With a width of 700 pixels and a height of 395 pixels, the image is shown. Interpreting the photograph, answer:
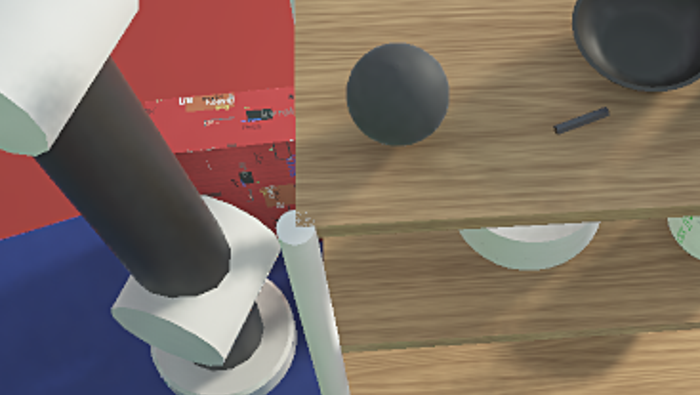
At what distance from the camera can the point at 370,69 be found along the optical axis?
0.637 m

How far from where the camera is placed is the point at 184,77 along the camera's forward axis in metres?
2.417

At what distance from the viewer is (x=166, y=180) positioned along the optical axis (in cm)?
93.3

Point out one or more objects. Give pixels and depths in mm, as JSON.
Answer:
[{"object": "ball", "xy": [397, 94], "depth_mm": 630}, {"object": "bowl", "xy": [647, 27], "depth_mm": 697}]

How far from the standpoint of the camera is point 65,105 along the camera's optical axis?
30.70 inches

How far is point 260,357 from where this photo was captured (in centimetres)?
120.9

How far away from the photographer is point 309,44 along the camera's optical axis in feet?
2.328

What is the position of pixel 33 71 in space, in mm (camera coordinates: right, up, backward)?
(-187, 76, -752)

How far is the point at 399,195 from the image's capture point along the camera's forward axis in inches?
26.06

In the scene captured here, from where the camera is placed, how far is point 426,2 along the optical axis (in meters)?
0.718
